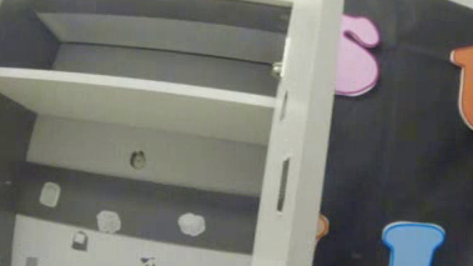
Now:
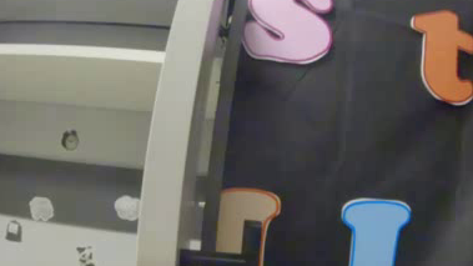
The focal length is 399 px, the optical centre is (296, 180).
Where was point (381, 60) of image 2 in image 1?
[422, 92]
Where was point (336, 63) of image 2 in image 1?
[382, 95]
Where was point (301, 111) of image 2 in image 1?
[349, 140]
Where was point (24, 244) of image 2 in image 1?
[89, 253]
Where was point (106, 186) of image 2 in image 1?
[171, 204]
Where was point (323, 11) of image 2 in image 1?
[371, 45]
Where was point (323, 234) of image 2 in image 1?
[365, 253]
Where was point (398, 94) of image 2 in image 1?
[437, 124]
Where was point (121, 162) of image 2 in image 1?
[187, 183]
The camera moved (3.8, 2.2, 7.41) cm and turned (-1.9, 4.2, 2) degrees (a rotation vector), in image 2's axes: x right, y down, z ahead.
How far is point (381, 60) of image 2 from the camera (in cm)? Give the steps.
Match in image 1: (422, 92)
Lens distortion: too large to triangulate
Depth ≈ 80.6 cm
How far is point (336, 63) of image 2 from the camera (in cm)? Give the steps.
Match in image 1: (382, 95)
Lens distortion: too large to triangulate
Depth ≈ 78.7 cm
